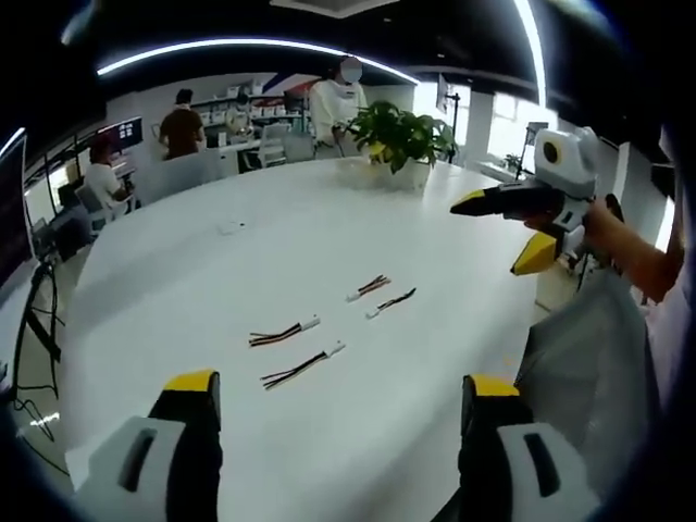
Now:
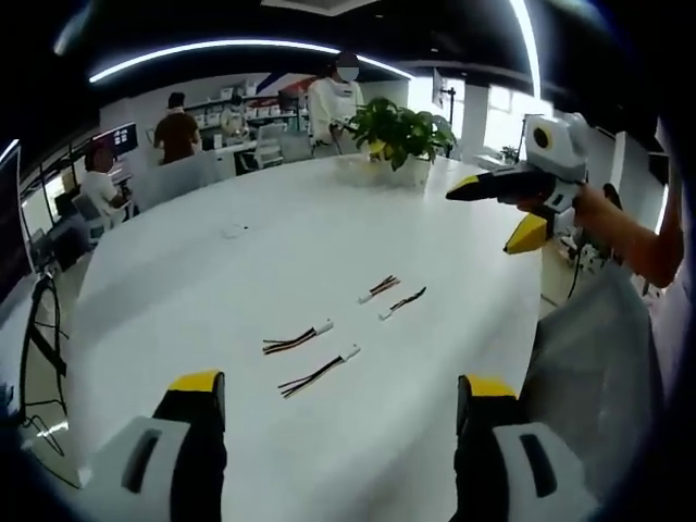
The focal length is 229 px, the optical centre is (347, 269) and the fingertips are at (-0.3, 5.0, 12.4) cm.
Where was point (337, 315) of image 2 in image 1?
[324, 312]
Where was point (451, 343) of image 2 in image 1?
[440, 345]
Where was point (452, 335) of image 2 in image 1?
[442, 337]
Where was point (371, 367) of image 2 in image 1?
[358, 364]
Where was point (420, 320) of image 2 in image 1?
[409, 320]
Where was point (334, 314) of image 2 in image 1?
[321, 311]
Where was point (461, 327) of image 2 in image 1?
[451, 330]
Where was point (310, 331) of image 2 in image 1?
[296, 326]
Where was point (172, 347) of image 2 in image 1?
[165, 338]
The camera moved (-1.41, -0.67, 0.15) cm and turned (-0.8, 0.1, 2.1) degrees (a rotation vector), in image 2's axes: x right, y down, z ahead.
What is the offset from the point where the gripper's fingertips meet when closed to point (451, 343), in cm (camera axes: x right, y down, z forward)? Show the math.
Same point in image 1: (440, 345)
Lens distortion: too large to triangulate
Depth by eye ~ 25.5 cm
Right of the camera ~ 13.1 cm
Down from the camera ~ 9.2 cm
From the fingertips = (right, down, depth) - fingertips = (13.1, 9.2, 25.5) - (-0.3, 5.0, 12.4) = (13.4, 4.2, 13.1) cm
Between the fingers? no
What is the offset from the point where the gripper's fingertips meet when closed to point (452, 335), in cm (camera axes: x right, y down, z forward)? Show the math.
Same point in image 1: (442, 337)
Lens distortion: small
With the camera's turn undone = (442, 337) rotated by (0.8, -0.1, -2.1) degrees = (444, 330)
Shift in x = 444 - 452 = -8 px, too small to triangulate
Depth by eye ~ 26.5 cm
Right of the camera ~ 13.6 cm
Down from the camera ~ 8.5 cm
From the fingertips = (right, down, depth) - fingertips = (13.6, 8.5, 26.5) - (-0.3, 5.0, 12.4) = (13.9, 3.5, 14.1) cm
Between the fingers? no
